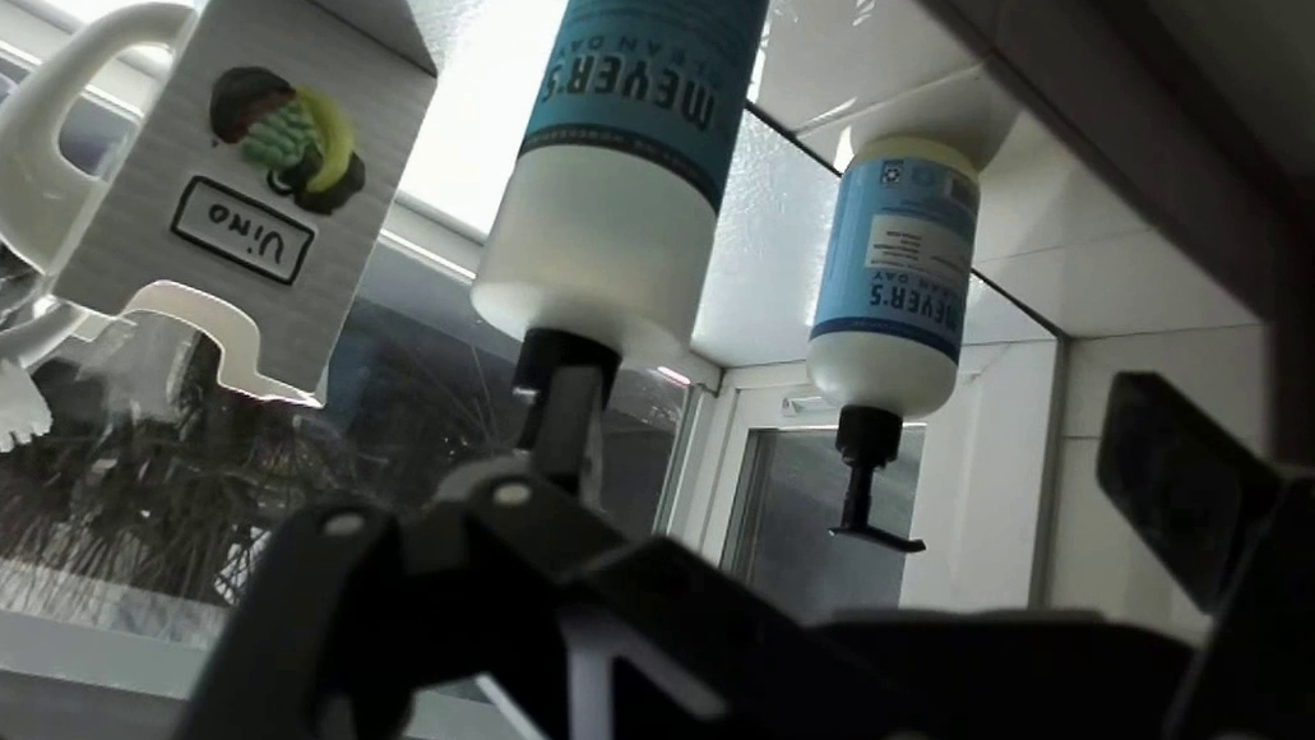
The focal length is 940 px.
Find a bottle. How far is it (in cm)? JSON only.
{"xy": [887, 334], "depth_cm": 39.3}
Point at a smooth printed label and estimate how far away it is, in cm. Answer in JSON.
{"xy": [648, 69], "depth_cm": 25.9}
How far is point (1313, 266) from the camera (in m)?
0.592
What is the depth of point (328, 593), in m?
0.095
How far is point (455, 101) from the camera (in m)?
0.505
